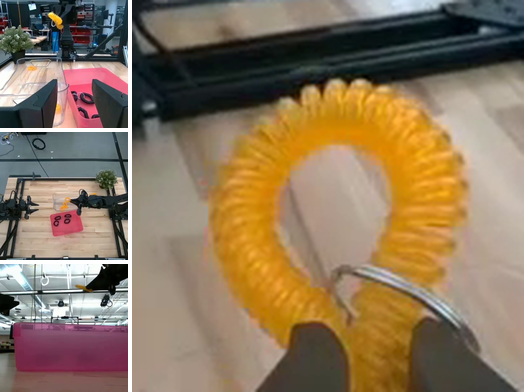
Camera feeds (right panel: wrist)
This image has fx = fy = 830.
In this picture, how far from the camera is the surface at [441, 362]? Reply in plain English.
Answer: The camera is separated from the surface at [441, 362] by 9.2 cm.
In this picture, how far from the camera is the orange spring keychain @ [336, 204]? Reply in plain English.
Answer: The camera is separated from the orange spring keychain @ [336, 204] by 53.3 cm.
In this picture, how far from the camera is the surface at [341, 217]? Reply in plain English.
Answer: The camera is separated from the surface at [341, 217] by 52.4 cm.
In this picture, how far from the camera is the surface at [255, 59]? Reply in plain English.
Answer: The camera is separated from the surface at [255, 59] by 66.3 cm.
